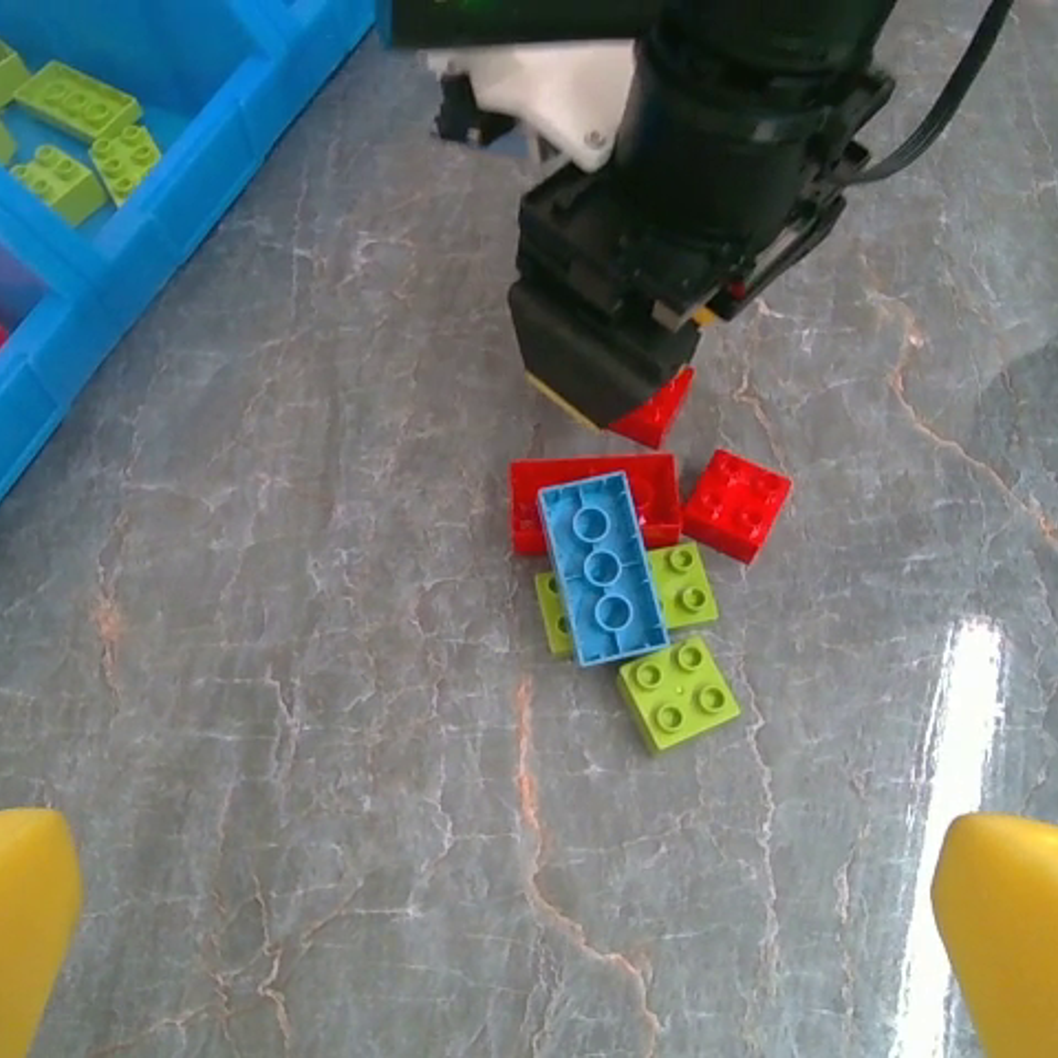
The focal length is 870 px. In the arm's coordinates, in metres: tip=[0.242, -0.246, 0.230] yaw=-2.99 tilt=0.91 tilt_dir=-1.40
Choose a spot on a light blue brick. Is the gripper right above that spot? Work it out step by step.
Light blue brick: pixel (602, 560)
Spot straight below the gripper: (532, 921)
Offset right in the picture: about 0.028 m
Offset up in the picture: about 0.118 m
Picture right, in the arm's axes = (cos(yaw), sin(yaw)) = (cos(-2.99), sin(-2.99)) = (-0.989, -0.151)
Picture up, in the arm's axes = (-sin(yaw), cos(yaw)) = (0.151, -0.989)
Move = offset right * picture right + offset up * picture up = 0.028 * (-0.989, -0.151) + 0.118 * (0.151, -0.989) = (-0.010, -0.121) m
New position = tip + move = (0.242, -0.246) + (-0.010, -0.121) = (0.232, -0.367) m
Length of the move = sqrt((-0.010)^2 + (-0.121)^2) = 0.121 m
Lined up (within 0.02 m)? 0.121 >= 0.02, so no
